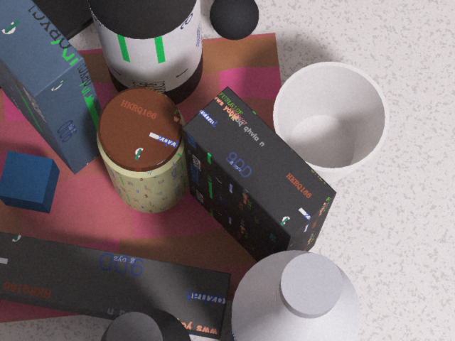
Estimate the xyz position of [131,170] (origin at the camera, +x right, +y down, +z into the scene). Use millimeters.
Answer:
(-64, 0, 718)

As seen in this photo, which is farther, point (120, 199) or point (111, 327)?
point (120, 199)

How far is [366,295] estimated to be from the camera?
823 millimetres

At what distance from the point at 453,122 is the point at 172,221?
9.38 inches

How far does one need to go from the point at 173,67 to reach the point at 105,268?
0.508 feet

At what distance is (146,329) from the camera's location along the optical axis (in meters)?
0.586

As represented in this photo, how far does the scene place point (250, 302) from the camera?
60.9 centimetres

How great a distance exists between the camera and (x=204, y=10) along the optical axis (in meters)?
0.884

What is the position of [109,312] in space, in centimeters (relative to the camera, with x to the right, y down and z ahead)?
(-8.6, 10.3, 77.8)

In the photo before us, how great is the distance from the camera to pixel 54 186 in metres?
0.835

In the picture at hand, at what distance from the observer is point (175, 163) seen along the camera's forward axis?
2.392 ft

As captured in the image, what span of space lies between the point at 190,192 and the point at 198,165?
116 millimetres

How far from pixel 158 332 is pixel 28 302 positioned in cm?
24.7

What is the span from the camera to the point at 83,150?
2.661ft

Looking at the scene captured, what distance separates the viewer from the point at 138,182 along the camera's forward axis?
737mm

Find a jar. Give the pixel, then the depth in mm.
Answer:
[143, 148], 711 mm

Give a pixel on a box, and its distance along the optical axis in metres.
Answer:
[48, 82], 0.664 metres

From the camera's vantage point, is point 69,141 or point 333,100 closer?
point 69,141

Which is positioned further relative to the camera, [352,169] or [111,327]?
[352,169]
